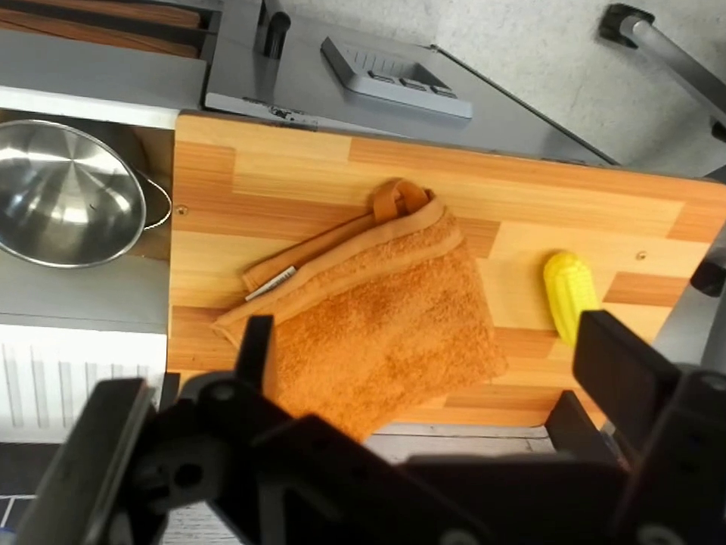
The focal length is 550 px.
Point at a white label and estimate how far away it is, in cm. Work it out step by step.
Pixel: (271, 283)
Opposite edges: (247, 300), (296, 267)
Apparent size = √((296 − 247)² + (300 − 267)²) = 59 px
Physical size ≈ 4.1 cm
Distance from the camera = focal length × physical size / apparent size = 550 × 4.1 / 59 = 38.2 cm
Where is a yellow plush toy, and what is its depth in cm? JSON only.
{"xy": [567, 291], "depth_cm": 40.7}
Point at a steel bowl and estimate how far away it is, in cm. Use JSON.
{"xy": [50, 193], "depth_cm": 41.7}
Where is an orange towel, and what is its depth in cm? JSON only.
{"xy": [382, 333], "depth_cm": 40.0}
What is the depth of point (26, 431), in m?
0.439
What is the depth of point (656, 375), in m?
0.120
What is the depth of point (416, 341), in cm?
41.3
